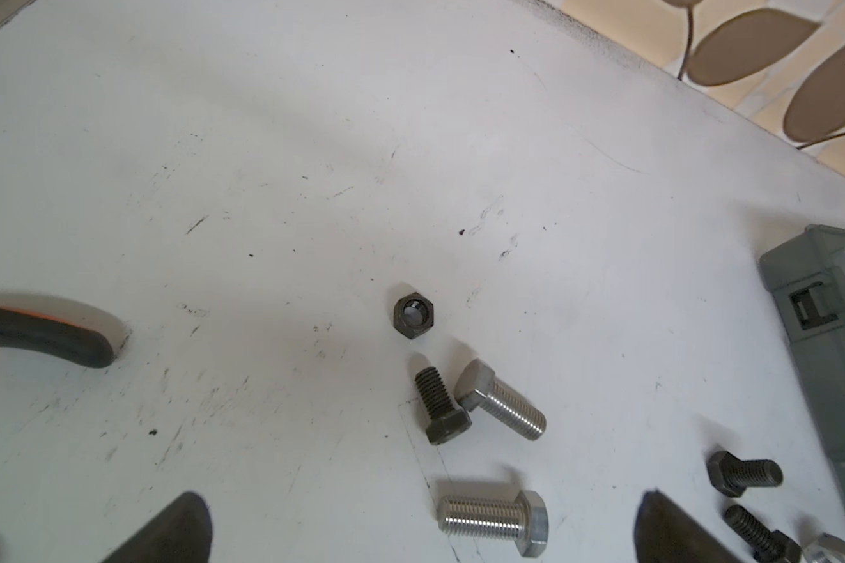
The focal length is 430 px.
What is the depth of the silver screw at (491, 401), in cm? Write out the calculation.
Real size ≈ 5.2 cm
Edges: (461, 374), (535, 439)
Apparent size = √((535 - 461)² + (439 - 374)²) = 98 px
Depth = focal length · real size / apparent size = 430 · 5.2 / 98 = 22.8 cm
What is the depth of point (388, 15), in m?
0.339
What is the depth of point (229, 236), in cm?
23.2
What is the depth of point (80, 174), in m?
0.221
